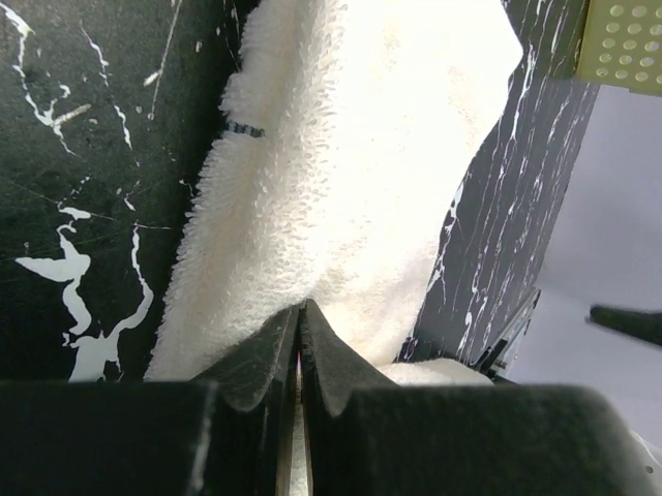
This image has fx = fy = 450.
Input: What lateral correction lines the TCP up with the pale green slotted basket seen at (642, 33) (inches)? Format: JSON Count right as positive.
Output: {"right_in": 11}
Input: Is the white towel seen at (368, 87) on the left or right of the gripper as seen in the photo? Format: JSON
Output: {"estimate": "right"}
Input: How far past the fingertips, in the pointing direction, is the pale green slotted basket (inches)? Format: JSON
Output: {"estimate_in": 12}
